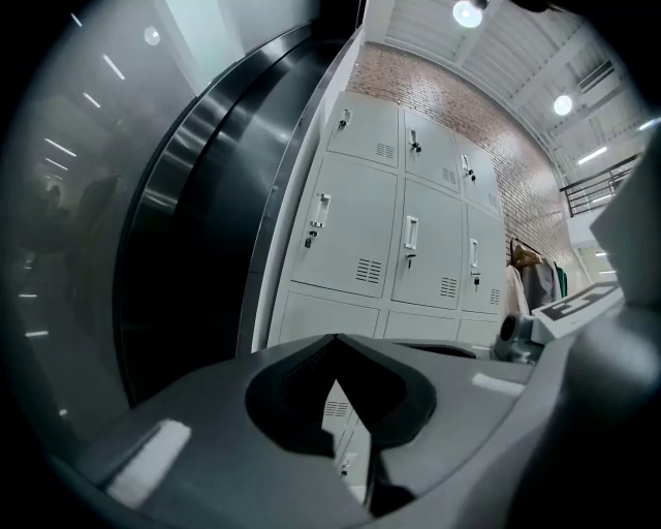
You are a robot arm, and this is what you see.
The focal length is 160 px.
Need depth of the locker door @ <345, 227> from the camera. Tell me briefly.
About 17.3 inches from the camera.

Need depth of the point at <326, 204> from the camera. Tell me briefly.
About 17.5 inches from the camera.

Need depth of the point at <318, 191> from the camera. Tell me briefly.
About 17.6 inches from the camera.

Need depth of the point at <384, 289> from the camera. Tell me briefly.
About 16.8 inches from the camera.

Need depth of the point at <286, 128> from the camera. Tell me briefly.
About 11.0 inches from the camera.

